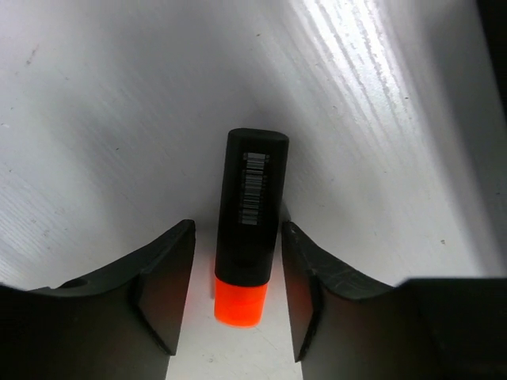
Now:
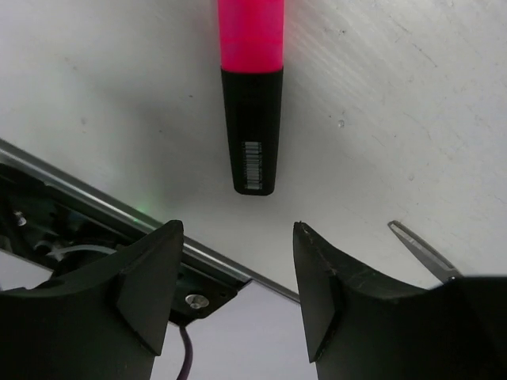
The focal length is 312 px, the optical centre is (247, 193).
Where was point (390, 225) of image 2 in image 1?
out of view
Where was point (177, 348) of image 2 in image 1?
out of view
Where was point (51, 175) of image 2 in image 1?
out of view
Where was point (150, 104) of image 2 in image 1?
hidden
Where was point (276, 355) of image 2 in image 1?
out of view
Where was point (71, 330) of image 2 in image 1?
on the gripper
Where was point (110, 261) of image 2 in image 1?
on the gripper
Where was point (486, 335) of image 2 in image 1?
on the gripper
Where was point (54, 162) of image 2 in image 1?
out of view
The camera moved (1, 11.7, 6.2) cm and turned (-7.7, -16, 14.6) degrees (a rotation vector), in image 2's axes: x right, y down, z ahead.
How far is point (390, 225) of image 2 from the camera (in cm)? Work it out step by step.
Match in image 1: out of view, so can't triangulate
Estimated depth ≈ 19.7 cm
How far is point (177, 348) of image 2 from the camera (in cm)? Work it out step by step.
Match in image 1: out of view, so can't triangulate
Estimated depth ≈ 35.9 cm
